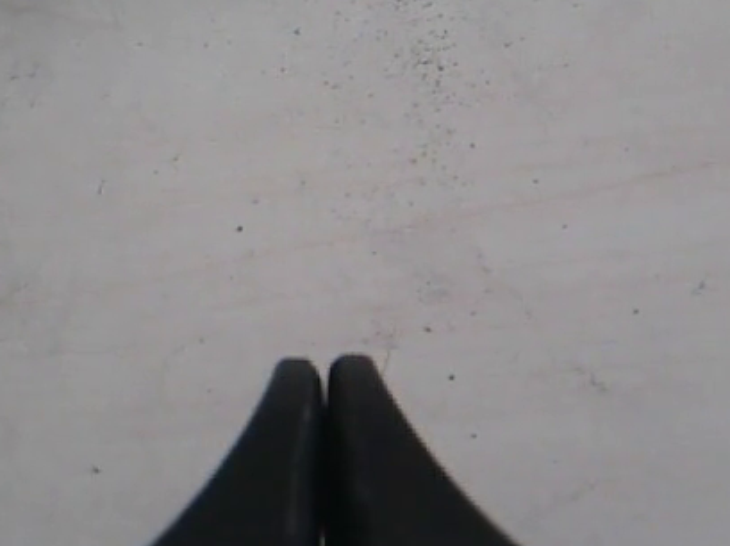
Operator: Let me know the depth of the spot at pixel (x=641, y=193).
Robot: Seen from the camera, the spot at pixel (x=641, y=193) lies at a depth of 8.1 inches.
Operator: Depth estimate for the spot at pixel (x=654, y=74), please.
Robot: Relative to the camera, the spot at pixel (x=654, y=74) sits at a depth of 8.1 inches.
Operator: In this picture, how far from the camera is the spot at pixel (x=54, y=457)?
Robot: The distance between the lens and the spot at pixel (x=54, y=457) is 9.4 inches.
Operator: Is the spot at pixel (x=422, y=450) set back farther from the camera than the spot at pixel (x=179, y=215)?
Robot: No
Operator: Need depth of the spot at pixel (x=370, y=348) from the camera.
Robot: The depth of the spot at pixel (x=370, y=348) is 8.6 inches.
Operator: What's the as-the-crow-flies distance from the spot at pixel (x=388, y=373) to the spot at pixel (x=422, y=450)?
Robot: The 3D distance between the spot at pixel (x=388, y=373) and the spot at pixel (x=422, y=450) comes to 4.9 inches.
